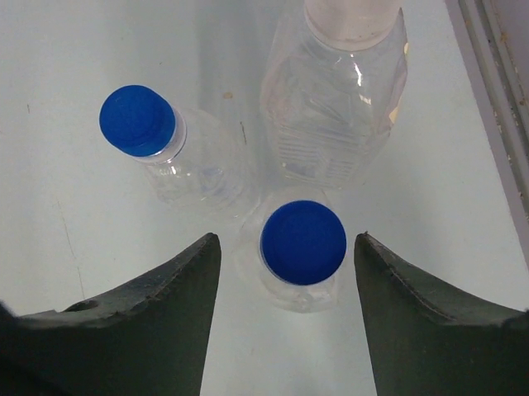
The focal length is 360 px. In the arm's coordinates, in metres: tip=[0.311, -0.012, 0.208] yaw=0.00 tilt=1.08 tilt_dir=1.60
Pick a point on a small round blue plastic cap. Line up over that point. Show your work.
Small round blue plastic cap: pixel (303, 235)
Going straight down, the gripper lands at: (286, 241)
Gap right in the image ≈ 0.008 m
Gap up in the image ≈ 0.000 m
Image right, in the arm's axes = (cos(yaw), sin(yaw)) = (cos(0.00), sin(0.00)) = (1.000, 0.000)
Image up, in the arm's axes = (-sin(yaw), cos(yaw)) = (0.000, 1.000)
Move = gap right · image right + gap up · image up = 0.008 · (1.000, 0.000) + 0.000 · (0.000, 1.000) = (0.008, 0.000) m
Target = tip + move = (0.311, -0.012) + (0.008, 0.000) = (0.319, -0.012) m
Distance to move = √(0.008² + 0.000²) = 0.008 m
Lined up before the move (within 0.02 m)? 0.008 < 0.02, so yes
